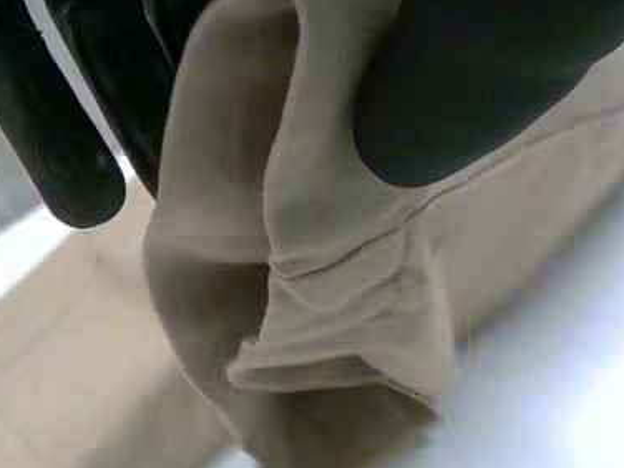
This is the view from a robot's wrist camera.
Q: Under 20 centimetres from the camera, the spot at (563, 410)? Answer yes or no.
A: No
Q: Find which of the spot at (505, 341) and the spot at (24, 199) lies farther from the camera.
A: The spot at (24, 199), it's more distant.
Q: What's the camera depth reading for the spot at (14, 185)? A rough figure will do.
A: 66 centimetres, roughly.
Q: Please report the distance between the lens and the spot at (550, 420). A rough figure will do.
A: Close to 26 centimetres.
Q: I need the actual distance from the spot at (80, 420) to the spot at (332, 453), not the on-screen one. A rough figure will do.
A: Around 14 centimetres.
